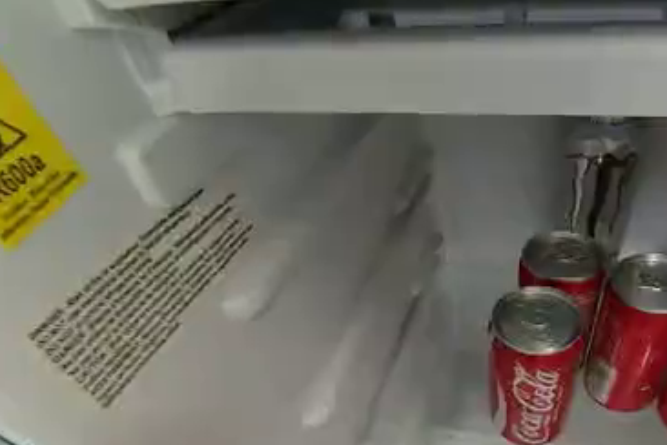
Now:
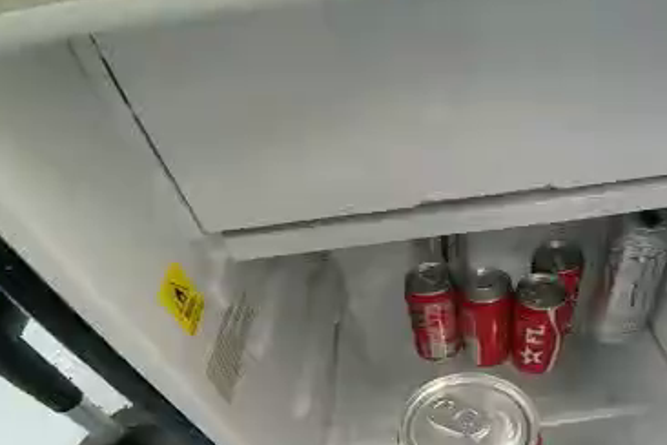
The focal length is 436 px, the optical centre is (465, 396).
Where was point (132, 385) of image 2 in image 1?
out of view
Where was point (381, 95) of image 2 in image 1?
out of view
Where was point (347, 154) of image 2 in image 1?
out of view
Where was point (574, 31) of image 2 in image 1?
out of view
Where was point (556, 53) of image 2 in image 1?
out of view
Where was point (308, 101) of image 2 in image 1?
out of view
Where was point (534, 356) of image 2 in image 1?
out of view
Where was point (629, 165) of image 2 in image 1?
out of view
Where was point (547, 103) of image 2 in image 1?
out of view
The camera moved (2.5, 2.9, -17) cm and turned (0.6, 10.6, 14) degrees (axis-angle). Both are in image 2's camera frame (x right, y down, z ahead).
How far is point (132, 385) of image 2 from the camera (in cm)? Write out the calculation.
Match in image 1: out of view, so can't triangulate
Depth ~ 23.0 cm
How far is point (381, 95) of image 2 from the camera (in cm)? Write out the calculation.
Match in image 1: out of view, so can't triangulate
Depth ~ 20.2 cm
